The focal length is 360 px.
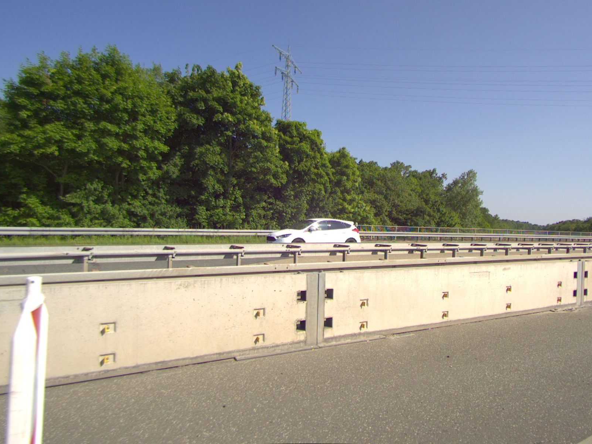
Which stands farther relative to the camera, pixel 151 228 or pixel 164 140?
pixel 164 140

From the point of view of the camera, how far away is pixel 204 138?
23056mm

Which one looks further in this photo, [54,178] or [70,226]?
[54,178]

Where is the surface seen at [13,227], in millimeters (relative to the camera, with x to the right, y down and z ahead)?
(-11941, 228, 16051)

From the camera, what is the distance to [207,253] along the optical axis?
24.9 ft

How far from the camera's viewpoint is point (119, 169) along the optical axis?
66.8ft

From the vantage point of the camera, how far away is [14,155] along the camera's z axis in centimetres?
1965

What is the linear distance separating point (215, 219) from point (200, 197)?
2.46 m

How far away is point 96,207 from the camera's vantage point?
767 inches

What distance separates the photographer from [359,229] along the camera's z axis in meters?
16.3

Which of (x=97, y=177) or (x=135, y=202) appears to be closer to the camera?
(x=97, y=177)

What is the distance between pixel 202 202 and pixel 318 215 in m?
8.63

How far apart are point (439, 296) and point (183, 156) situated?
1946cm

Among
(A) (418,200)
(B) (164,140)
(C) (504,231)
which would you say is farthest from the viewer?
(A) (418,200)

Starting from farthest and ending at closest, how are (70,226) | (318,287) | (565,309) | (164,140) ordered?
(164,140) → (70,226) → (565,309) → (318,287)

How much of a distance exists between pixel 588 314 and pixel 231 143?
24.4 meters

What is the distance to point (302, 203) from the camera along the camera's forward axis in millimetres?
26804

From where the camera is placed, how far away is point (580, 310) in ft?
20.8

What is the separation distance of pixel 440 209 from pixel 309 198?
28.8 m

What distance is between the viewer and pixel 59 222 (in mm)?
18654

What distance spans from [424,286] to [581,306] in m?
3.88

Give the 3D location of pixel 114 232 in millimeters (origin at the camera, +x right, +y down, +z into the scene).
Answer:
(-8650, 493, 17836)

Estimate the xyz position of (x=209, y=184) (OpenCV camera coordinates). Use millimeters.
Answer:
(-4975, -2117, 21454)
